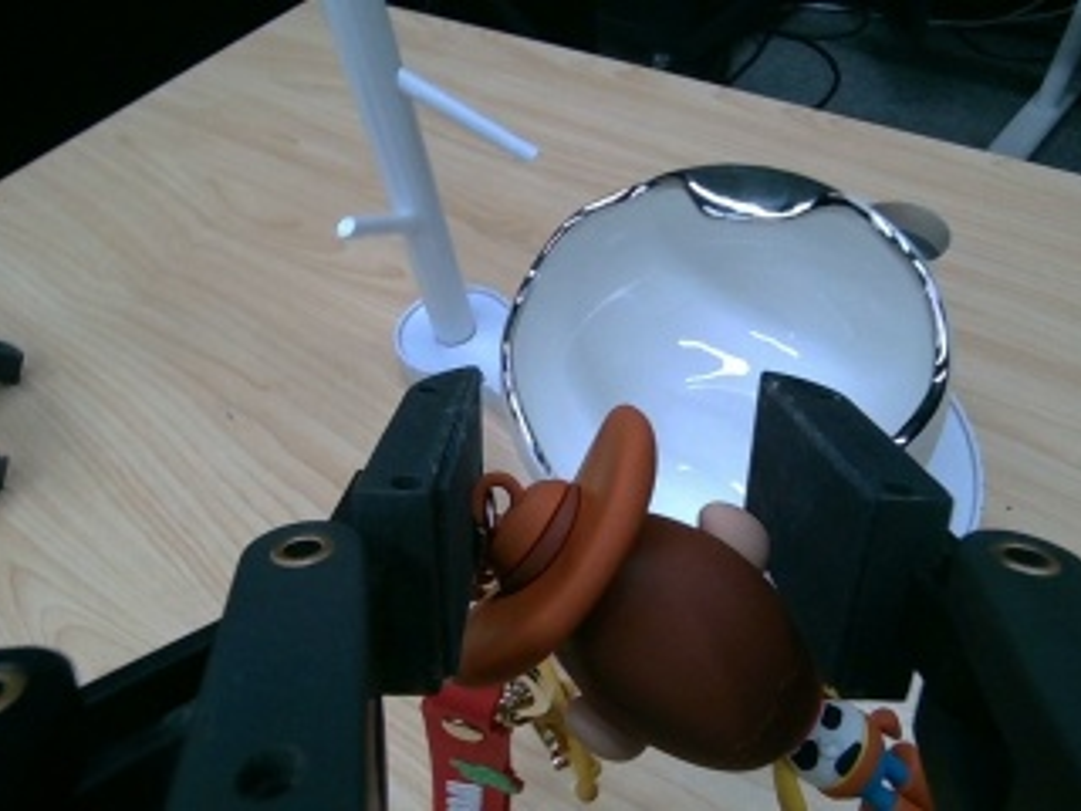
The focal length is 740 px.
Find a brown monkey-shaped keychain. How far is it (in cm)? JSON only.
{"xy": [633, 593], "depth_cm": 9.0}
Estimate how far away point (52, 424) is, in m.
0.36
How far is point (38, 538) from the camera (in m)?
0.32
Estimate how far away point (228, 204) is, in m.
0.46
